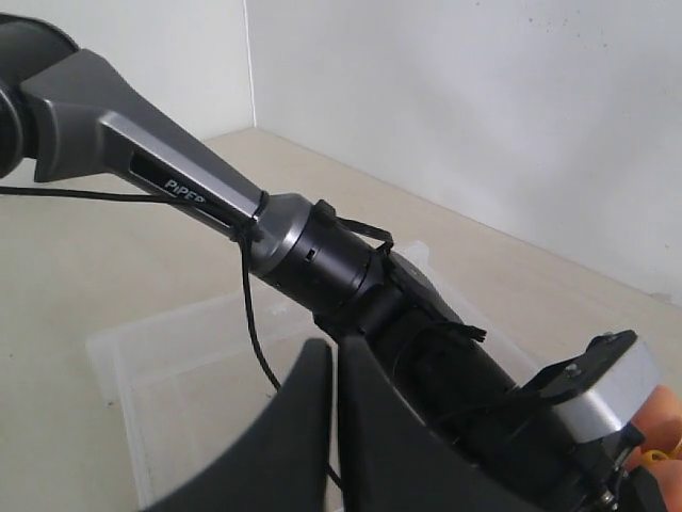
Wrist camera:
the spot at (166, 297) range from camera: 0.63 metres
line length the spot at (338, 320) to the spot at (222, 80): 0.82 metres
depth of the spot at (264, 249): 0.31 metres
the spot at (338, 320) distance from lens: 0.33 metres
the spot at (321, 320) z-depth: 0.34 metres
